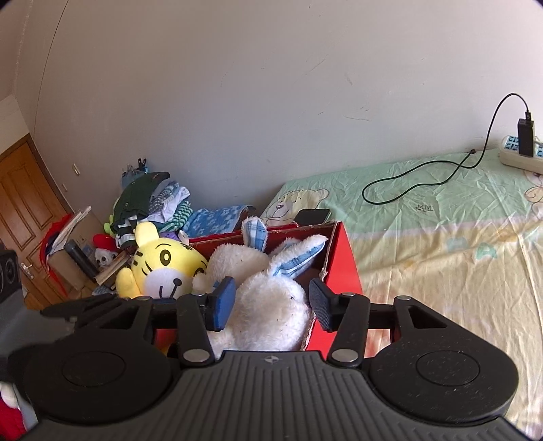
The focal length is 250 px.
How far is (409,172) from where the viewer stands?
0.49 meters

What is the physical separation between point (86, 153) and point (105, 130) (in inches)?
14.35

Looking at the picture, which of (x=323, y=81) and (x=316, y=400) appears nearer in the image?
(x=316, y=400)

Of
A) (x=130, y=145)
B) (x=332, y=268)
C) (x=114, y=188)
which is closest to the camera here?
(x=332, y=268)

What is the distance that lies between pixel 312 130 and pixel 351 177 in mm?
150

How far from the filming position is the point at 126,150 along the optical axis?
957 mm

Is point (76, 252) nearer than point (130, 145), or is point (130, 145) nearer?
point (76, 252)

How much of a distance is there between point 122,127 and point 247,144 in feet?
1.98

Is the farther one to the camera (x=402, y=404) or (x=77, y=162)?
(x=77, y=162)

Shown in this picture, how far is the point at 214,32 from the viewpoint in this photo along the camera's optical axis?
508 mm

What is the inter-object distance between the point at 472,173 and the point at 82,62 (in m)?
1.44

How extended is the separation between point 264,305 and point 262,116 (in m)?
0.57

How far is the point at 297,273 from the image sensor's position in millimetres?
207

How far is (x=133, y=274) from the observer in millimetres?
278

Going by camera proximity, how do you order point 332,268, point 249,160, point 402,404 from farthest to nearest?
point 249,160, point 332,268, point 402,404

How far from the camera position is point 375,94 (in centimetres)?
47.8

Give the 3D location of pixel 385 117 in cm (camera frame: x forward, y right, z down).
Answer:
(50.1, 25.3, -23.2)

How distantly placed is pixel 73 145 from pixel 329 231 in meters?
1.64

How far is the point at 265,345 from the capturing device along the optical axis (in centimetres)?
15.3

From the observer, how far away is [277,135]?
0.65 meters

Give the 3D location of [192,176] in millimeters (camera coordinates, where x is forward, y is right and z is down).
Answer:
(882, -292, -157)

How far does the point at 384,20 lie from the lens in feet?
1.18

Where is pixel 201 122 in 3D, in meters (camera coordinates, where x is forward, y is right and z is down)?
(0.715, -0.218, -0.298)
